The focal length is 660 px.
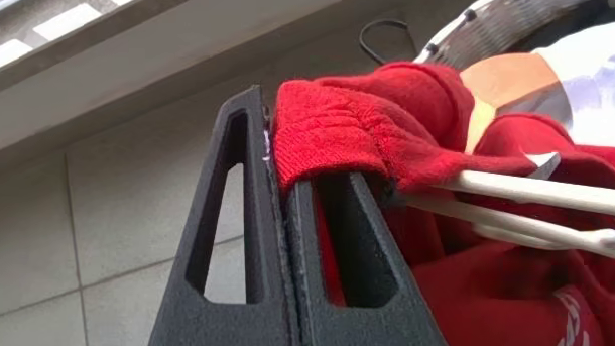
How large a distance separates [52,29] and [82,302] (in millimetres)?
459

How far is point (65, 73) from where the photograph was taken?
2.893ft

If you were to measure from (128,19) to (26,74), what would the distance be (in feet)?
0.568

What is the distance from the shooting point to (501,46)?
1.930 feet

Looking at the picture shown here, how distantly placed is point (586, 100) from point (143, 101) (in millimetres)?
699

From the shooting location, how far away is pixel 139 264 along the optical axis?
3.329ft

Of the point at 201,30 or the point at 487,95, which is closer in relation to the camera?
the point at 487,95

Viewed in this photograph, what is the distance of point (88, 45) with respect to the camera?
2.706ft

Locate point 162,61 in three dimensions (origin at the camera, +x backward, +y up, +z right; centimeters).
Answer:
(-92.4, 16.2, -21.2)

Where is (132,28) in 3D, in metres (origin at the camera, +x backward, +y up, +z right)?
(-0.825, 0.188, -0.230)

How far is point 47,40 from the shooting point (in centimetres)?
80.3

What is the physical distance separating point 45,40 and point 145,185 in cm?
30.9

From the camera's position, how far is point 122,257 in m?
1.026

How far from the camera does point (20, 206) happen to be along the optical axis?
3.637 ft

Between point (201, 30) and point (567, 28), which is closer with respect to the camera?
point (567, 28)

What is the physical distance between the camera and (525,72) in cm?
53.0

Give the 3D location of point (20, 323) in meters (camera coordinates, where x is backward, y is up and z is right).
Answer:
(-1.066, -0.256, -0.488)

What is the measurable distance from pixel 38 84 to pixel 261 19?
12.97 inches

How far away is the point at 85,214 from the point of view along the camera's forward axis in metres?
1.063

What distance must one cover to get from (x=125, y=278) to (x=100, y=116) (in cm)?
26.6
